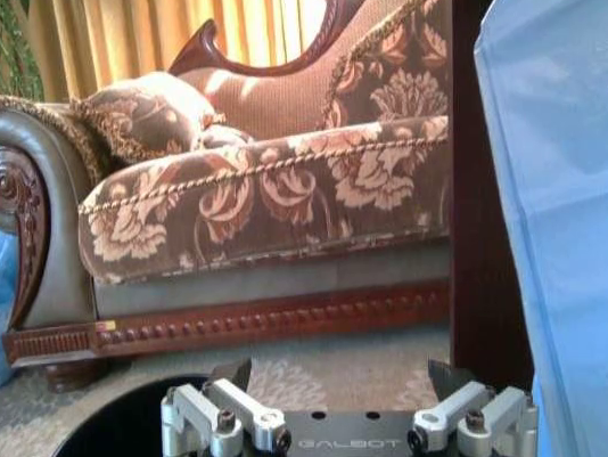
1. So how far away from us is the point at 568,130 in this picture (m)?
Approximately 0.152 m
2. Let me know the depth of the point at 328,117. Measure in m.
Approximately 1.490 m
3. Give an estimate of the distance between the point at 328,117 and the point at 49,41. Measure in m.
Approximately 2.169 m
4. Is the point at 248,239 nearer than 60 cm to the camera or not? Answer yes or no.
No
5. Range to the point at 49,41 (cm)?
Approximately 254.8 cm
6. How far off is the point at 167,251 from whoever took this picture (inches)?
Approximately 36.1 in
